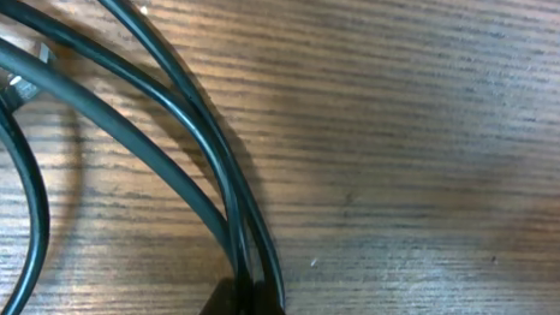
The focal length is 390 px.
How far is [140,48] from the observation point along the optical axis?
0.259 ft

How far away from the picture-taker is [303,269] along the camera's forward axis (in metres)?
0.108

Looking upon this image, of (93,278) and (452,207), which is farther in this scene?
(452,207)

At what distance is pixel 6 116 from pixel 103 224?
0.103 ft

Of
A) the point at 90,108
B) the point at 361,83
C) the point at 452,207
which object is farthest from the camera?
the point at 452,207

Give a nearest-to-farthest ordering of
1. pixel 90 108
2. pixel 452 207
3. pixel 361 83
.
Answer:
pixel 90 108 → pixel 361 83 → pixel 452 207

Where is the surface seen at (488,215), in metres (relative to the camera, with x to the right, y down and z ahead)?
(0.062, 0.017, 0.120)

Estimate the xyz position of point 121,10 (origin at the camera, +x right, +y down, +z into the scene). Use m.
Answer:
(-0.031, -0.029, 0.074)

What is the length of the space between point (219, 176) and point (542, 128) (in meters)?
0.093

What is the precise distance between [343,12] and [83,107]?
0.194ft

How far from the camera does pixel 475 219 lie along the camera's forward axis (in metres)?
0.119

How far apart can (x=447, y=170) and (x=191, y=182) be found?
7.0 cm

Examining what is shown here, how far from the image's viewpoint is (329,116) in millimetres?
95

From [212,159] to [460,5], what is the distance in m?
0.069

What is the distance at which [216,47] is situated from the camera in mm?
83

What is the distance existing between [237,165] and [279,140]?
0.47 inches

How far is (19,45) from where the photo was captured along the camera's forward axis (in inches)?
2.86

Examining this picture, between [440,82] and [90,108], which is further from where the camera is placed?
[440,82]

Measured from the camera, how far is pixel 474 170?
0.113 meters

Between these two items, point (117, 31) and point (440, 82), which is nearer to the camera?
point (117, 31)

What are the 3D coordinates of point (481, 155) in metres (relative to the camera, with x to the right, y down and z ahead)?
(0.055, 0.000, 0.112)

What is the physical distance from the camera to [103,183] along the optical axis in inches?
3.34

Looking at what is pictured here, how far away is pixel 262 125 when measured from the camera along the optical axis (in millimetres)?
91
